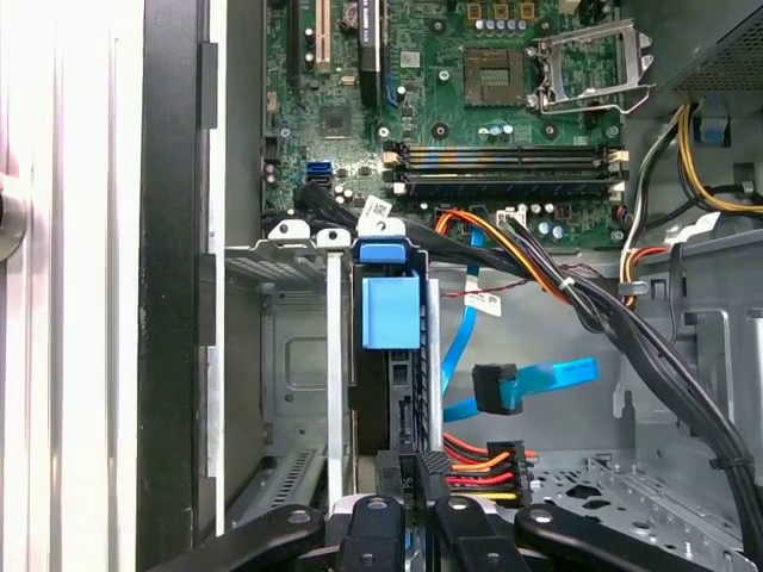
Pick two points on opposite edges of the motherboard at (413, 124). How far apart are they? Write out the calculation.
Real span ≈ 24.2 cm
Edge pixels: (266, 124), (620, 124)
Span in pixels = 620 − 266 = 354 px
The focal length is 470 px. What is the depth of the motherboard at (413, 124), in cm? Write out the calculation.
Distance from the camera = focal length × real span ÷ span in pixels = 470 × 24.2 ÷ 354 = 32.1 cm
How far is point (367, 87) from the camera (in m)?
0.276
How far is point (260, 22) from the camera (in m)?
0.325
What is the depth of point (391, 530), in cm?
10.2
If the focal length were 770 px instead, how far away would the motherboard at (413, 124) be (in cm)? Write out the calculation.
Distance from the camera = focal length × real span ÷ span in pixels = 770 × 24.2 ÷ 354 = 52.6 cm
